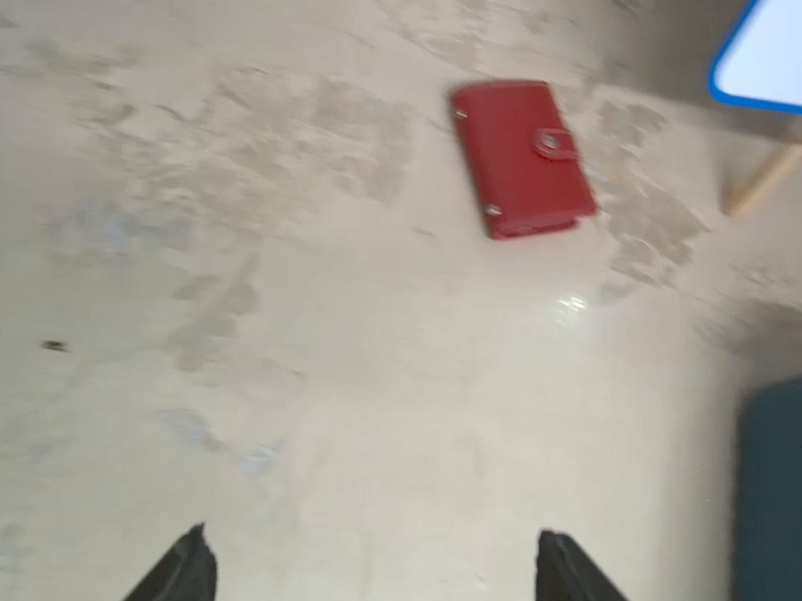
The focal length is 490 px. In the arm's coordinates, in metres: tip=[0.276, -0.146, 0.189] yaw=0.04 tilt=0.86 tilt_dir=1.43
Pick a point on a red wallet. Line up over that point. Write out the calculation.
Red wallet: at (522, 155)
Going straight down, the gripper lands at: (314, 514)
Gap right in the picture ~ 0.129 m
Gap up in the picture ~ 0.211 m
Picture right, in the arm's axes = (cos(yaw), sin(yaw)) = (cos(0.04), sin(0.04)) = (0.999, 0.040)
Picture up, in the arm's axes = (-sin(yaw), cos(yaw)) = (-0.040, 0.999)
Move = gap right * picture right + gap up * picture up = 0.129 * (0.999, 0.040) + 0.211 * (-0.040, 0.999) = (0.120, 0.216) m
Target = tip + move = (0.276, -0.146) + (0.120, 0.216) = (0.396, 0.070) m
Length of the move = sqrt(0.120**2 + 0.216**2) = 0.247 m
Lined up before the move (within 0.02 m)? 0.247 >= 0.02, so no
